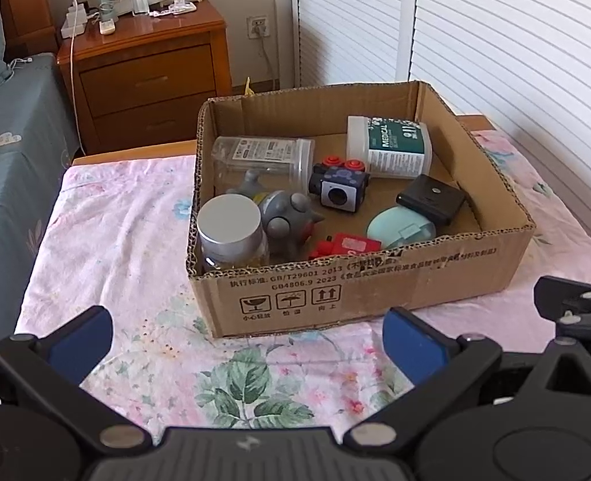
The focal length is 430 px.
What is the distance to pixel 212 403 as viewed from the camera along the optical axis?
281mm

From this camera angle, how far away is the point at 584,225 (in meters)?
0.513

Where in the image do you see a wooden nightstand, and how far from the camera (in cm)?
(150, 71), 105.8 cm

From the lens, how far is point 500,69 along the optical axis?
1.933 feet

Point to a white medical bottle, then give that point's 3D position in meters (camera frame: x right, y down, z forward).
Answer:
[390,147], at (0.091, -0.085, 0.388)

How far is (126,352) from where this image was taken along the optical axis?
0.304 metres

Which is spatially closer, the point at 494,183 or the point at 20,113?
the point at 494,183

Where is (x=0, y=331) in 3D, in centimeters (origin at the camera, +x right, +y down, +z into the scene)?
(-38.8, 13.0, 46.4)

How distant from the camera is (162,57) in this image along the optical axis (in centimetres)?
104.0

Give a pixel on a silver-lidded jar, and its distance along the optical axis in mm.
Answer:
[231, 229], 254 mm

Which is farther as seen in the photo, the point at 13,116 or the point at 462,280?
the point at 13,116

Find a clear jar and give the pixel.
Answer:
(261, 163)

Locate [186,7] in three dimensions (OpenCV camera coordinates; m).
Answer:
(-0.313, -0.696, 1.112)

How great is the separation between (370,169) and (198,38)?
0.858 meters

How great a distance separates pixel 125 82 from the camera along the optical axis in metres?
1.053

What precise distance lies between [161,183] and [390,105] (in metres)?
0.273

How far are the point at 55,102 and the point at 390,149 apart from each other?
929 millimetres

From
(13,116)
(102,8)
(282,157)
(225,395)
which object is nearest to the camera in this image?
(225,395)

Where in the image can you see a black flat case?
(432, 199)

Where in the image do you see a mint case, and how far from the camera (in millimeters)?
(399,227), 341 millimeters

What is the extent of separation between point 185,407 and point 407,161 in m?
0.288

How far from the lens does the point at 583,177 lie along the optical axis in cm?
49.4

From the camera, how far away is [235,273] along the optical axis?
261 mm
